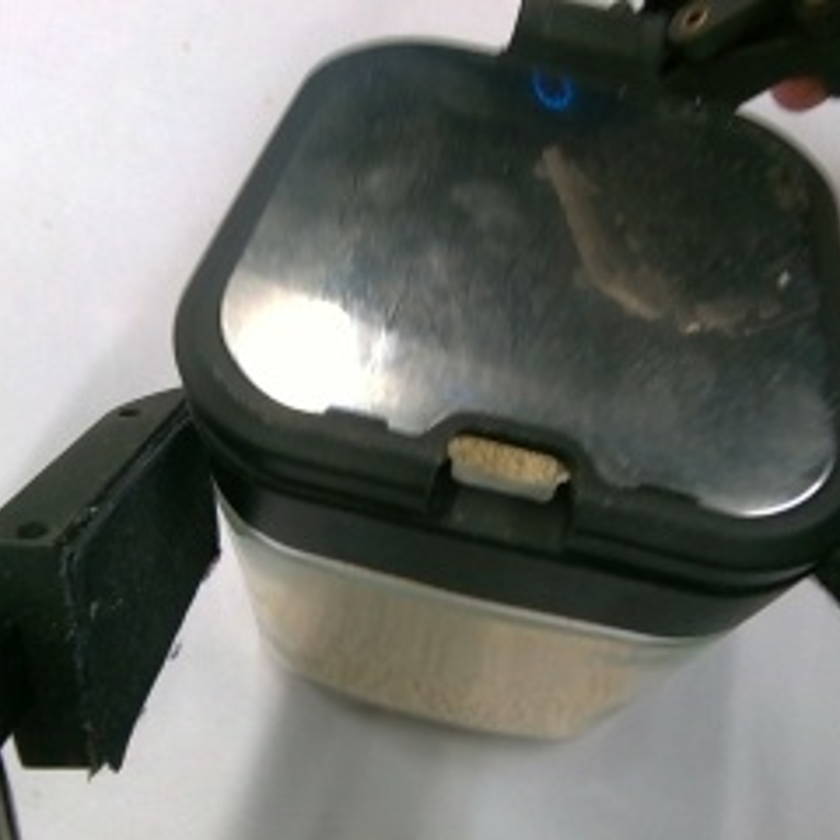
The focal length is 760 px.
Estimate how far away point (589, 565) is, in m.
0.081
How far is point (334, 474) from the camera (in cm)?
8.0
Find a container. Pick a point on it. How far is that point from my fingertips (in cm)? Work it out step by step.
Where the fingertips would meet: pixel (499, 463), depth: about 11.2 cm
Container: pixel (516, 337), depth: about 8.8 cm
Ahead = object depth - fingertip depth = 8.8 - 11.2 = -2.4 cm
Right of the fingertips: about 0.0 cm
Down from the fingertips: about -1.6 cm
Distance = sqrt(ahead^2 + right^2 + down^2) = sqrt((-2.4)^2 + 0.0^2 + (-1.6)^2) = 2.9 cm
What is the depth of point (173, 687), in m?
0.142
